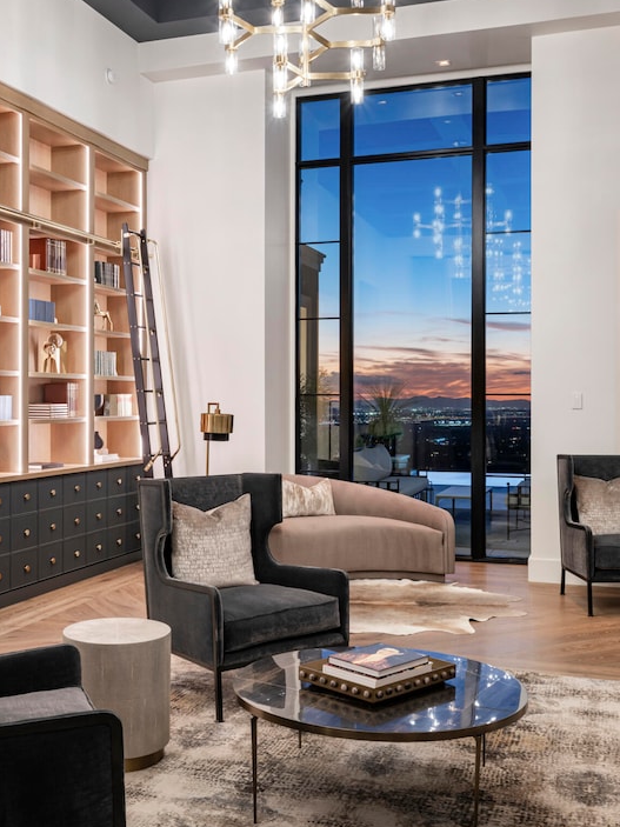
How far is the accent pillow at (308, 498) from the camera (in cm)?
674.8
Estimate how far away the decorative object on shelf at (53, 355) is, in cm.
662.9
